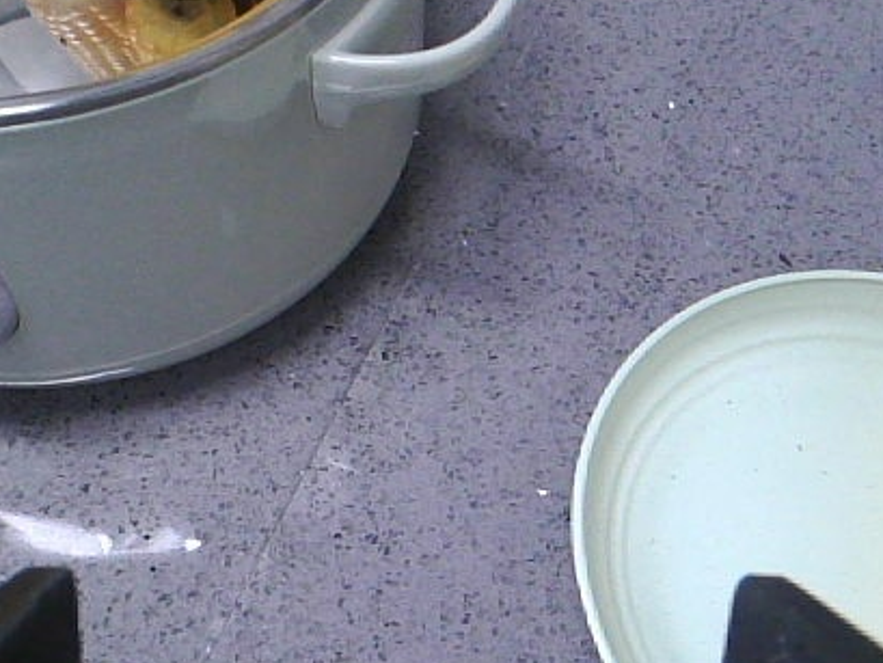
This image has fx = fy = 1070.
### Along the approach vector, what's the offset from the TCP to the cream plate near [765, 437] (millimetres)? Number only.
223

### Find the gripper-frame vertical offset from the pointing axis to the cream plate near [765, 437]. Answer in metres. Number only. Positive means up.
-0.07

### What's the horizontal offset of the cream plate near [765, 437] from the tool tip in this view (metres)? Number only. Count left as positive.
-0.12

